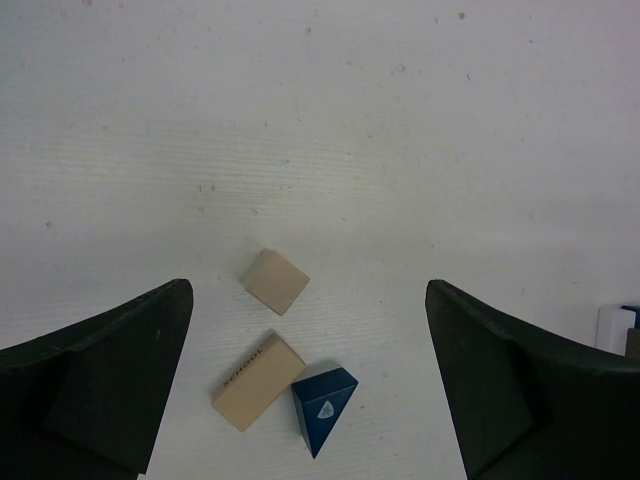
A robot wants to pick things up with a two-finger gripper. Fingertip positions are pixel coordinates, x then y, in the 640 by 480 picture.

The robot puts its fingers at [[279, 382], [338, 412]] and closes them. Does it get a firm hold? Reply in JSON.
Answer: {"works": true}

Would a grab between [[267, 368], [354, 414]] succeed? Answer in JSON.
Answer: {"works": true}

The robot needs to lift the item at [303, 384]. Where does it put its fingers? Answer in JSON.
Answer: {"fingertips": [[301, 469], [325, 345]]}

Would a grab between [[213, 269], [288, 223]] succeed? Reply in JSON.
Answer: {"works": false, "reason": "slips"}

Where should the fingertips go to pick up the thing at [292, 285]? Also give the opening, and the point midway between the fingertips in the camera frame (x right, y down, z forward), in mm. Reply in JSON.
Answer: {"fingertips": [[239, 255], [300, 301]], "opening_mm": 52, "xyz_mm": [-36, 24, 259]}

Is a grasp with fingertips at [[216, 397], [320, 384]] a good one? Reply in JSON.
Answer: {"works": false, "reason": "finger_hits_object"}

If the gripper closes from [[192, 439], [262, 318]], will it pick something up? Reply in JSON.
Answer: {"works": false, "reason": "slips"}

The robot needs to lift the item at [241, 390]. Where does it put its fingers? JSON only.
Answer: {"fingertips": [[208, 417], [303, 339]]}

